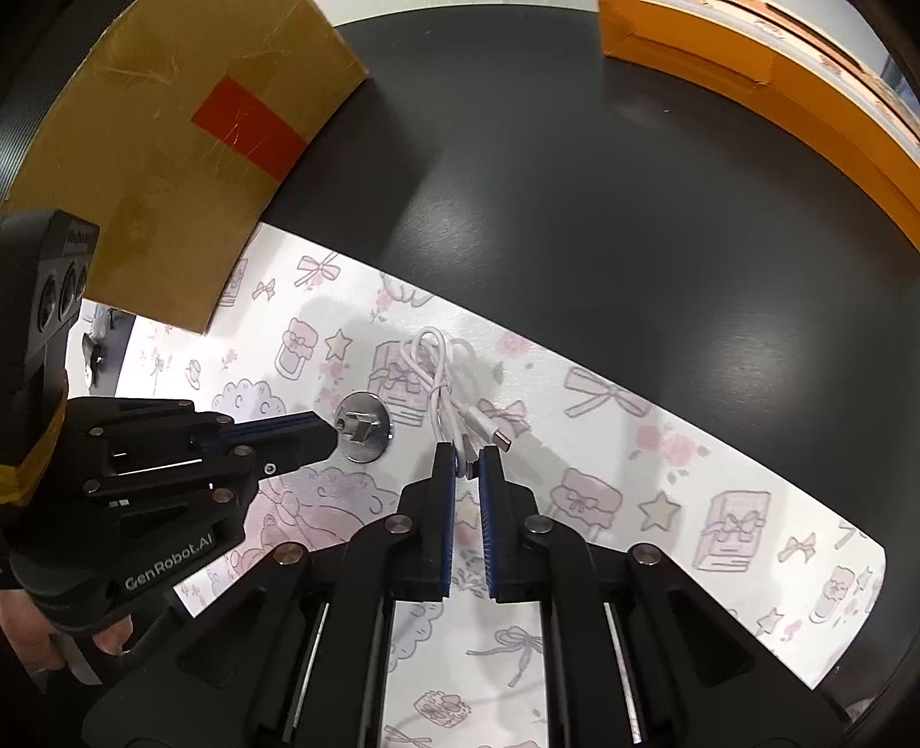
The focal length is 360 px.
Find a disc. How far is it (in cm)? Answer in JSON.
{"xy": [371, 429], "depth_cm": 18.1}
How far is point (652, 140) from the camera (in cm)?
15.9
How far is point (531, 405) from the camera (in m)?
0.159
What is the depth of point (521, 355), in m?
0.164
